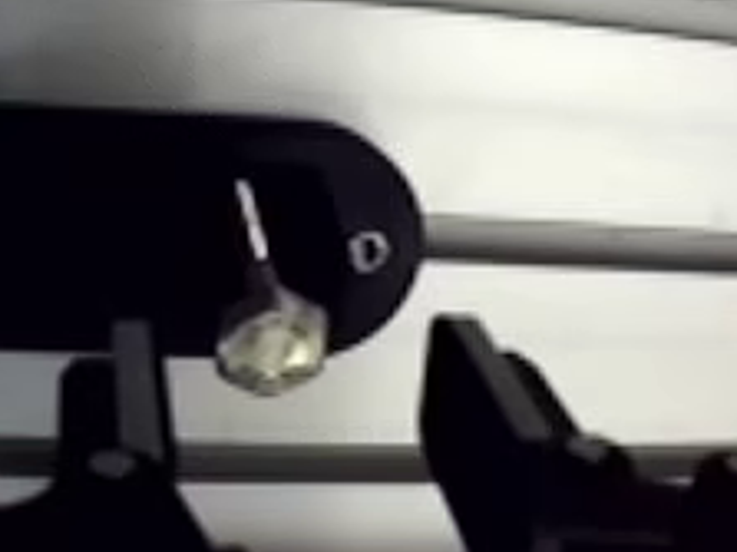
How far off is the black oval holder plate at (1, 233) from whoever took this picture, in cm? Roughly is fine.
22
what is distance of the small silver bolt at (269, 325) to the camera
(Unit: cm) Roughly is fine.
20
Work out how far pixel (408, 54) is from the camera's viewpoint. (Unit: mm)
241
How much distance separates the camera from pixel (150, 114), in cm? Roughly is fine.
23
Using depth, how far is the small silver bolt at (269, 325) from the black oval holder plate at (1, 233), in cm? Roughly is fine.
6
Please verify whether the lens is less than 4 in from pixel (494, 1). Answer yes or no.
no
